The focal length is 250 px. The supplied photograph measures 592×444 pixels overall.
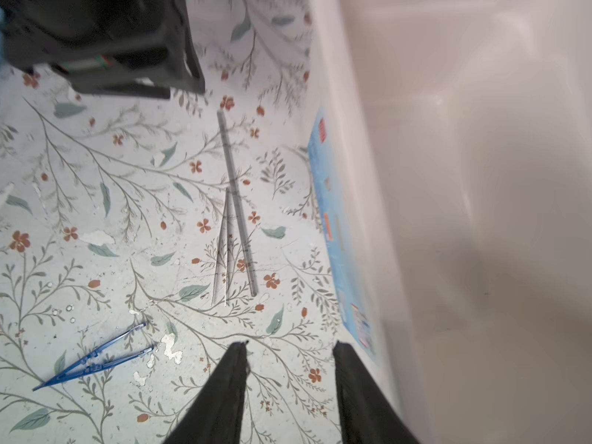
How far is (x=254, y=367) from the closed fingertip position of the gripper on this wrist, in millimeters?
197

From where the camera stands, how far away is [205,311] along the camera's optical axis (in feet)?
0.857

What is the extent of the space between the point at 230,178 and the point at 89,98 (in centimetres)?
17.4

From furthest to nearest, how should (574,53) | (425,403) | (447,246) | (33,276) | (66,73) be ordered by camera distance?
(447,246) > (33,276) > (574,53) > (66,73) > (425,403)

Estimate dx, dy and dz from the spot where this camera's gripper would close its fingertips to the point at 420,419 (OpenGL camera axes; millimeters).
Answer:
(57, -33, -16)

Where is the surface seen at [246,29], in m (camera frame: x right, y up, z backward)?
(-0.061, 0.222, -0.297)

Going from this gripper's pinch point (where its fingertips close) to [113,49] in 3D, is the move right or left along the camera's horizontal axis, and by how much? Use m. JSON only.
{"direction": "left", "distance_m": 0.095}

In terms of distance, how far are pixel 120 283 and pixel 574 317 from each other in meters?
0.444

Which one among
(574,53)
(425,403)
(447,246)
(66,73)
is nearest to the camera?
(425,403)

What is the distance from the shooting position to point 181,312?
0.845 ft

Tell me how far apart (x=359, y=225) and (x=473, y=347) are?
0.947ft

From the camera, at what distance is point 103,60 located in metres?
0.137

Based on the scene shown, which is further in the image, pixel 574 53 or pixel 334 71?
pixel 574 53

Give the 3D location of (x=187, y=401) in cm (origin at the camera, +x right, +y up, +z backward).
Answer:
(-11.0, -16.9, -25.1)

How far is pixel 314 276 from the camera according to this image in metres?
0.281

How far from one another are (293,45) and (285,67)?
1.21 inches

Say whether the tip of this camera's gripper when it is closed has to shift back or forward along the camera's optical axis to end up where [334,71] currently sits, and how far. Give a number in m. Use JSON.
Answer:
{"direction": "forward", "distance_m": 0.029}

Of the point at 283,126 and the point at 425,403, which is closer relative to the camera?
the point at 425,403

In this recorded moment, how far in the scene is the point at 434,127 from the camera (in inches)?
12.60

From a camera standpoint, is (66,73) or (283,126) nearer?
(66,73)

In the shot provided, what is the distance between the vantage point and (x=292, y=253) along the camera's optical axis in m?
0.280

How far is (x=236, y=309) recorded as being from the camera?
266mm

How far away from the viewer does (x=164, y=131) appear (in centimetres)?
27.2

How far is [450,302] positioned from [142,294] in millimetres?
346

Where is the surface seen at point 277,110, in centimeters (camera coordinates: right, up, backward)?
(-2.2, 12.5, -29.3)

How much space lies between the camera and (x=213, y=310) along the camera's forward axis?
262mm

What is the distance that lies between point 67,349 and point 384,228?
314mm
